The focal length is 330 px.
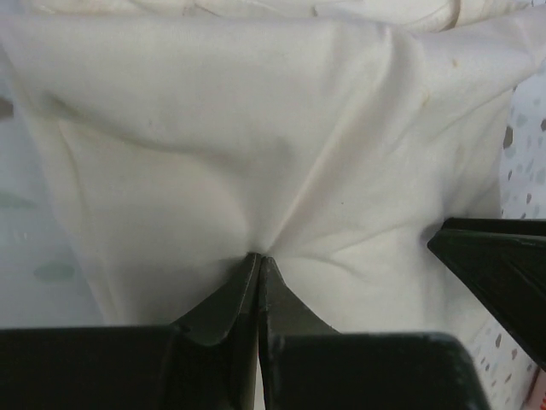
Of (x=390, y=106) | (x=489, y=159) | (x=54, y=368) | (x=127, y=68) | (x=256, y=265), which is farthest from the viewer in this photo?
(x=489, y=159)

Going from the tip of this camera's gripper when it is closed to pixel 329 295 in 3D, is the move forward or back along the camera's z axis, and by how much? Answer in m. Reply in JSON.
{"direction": "forward", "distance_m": 0.024}

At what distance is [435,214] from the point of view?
207 millimetres

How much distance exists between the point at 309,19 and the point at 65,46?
0.295 ft

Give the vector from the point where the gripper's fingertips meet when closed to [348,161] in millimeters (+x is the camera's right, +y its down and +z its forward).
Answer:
(42, -47, 11)

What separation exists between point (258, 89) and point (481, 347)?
13.58 inches

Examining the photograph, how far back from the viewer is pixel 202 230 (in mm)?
131

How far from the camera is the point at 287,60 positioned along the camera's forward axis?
13.0 cm

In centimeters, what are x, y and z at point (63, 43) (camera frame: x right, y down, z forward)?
(-6.3, -4.8, 9.6)

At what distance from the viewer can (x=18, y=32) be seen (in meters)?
0.09

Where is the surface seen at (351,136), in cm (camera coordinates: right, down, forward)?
(3.5, -3.4, 15.9)

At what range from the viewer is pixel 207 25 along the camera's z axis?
11.4cm

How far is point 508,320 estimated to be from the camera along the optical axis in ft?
0.55

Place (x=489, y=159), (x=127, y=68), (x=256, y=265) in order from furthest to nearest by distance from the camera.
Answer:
(x=489, y=159)
(x=256, y=265)
(x=127, y=68)

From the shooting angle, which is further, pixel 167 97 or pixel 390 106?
pixel 390 106

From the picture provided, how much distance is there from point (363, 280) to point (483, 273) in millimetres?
63

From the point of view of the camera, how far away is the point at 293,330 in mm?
73

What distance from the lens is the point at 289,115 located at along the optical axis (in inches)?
5.41

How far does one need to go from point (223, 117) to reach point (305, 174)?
4.6 centimetres

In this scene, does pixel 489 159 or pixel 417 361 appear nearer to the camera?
pixel 417 361

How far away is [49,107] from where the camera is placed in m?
0.10

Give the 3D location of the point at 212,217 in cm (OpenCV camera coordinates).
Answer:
(-2.6, 0.4, 13.2)

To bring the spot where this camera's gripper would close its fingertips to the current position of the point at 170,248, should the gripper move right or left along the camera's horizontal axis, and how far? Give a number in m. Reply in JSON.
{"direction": "left", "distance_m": 0.034}

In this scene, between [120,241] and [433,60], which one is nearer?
[120,241]

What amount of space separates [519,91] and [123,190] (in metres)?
0.28

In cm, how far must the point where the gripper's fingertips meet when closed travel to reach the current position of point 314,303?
4.1

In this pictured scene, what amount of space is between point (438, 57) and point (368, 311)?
0.14 metres
